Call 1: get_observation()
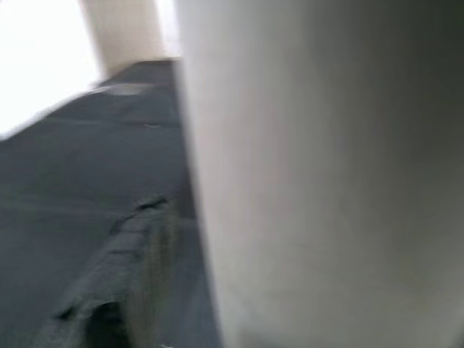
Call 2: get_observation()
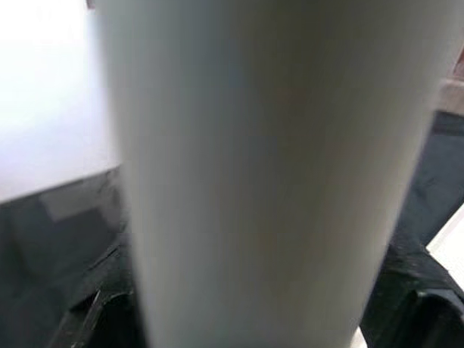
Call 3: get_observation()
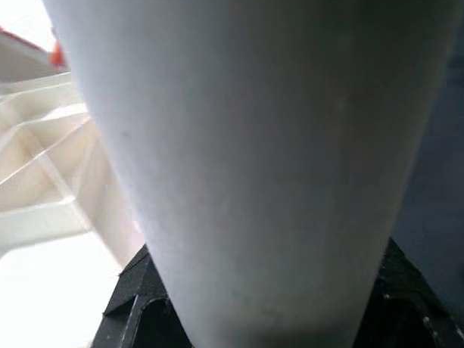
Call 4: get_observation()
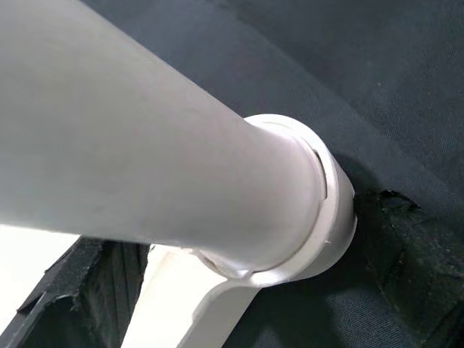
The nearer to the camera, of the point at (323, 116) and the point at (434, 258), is the point at (434, 258).
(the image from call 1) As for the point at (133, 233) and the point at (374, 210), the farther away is the point at (133, 233).
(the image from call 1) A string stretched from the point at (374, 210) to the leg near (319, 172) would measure 11 mm.
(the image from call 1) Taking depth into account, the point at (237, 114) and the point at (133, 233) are 46 mm apart.
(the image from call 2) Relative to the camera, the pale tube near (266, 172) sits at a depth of 46 mm.
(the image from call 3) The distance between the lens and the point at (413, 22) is 39 mm.
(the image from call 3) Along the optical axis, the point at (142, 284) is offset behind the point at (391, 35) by 23 mm.
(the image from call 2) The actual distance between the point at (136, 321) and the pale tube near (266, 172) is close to 44 mm.
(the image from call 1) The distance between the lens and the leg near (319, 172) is 46 mm.
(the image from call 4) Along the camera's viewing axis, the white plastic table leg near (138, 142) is 54 mm out.
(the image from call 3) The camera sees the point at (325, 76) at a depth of 41 mm.
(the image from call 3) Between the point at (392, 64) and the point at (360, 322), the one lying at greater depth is the point at (360, 322).
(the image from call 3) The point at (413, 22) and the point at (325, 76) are 13 mm apart.
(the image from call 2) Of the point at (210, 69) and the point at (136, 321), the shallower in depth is the point at (210, 69).
